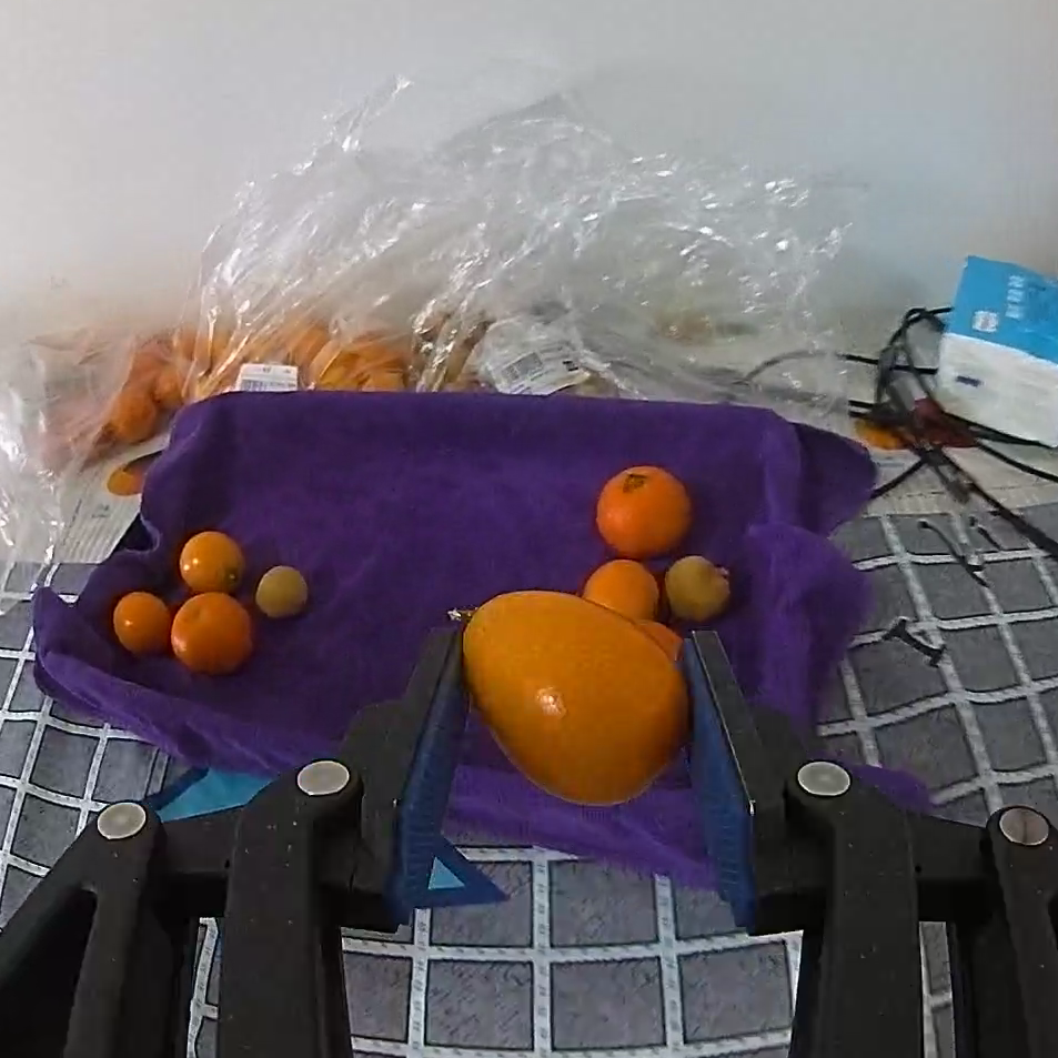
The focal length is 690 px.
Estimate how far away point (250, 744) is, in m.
0.225
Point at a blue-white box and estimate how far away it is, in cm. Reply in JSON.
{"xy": [1006, 373], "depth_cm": 34.0}
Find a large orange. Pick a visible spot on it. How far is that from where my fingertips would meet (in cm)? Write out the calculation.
Where the fingertips would meet: at (577, 664), depth ≈ 12.9 cm
Large orange: at (643, 507), depth ≈ 29.5 cm
Forward = object depth − fingertip depth = 29.5 − 12.9 = 16.6 cm
Right of the fingertips ≈ 3.0 cm
Down from the fingertips ≈ -2.3 cm
Distance = √(forward² + right² + down²) = √(16.6² + 3.0² + (-2.3)²) = 17.0 cm
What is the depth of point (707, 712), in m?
0.095
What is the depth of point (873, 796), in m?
0.072
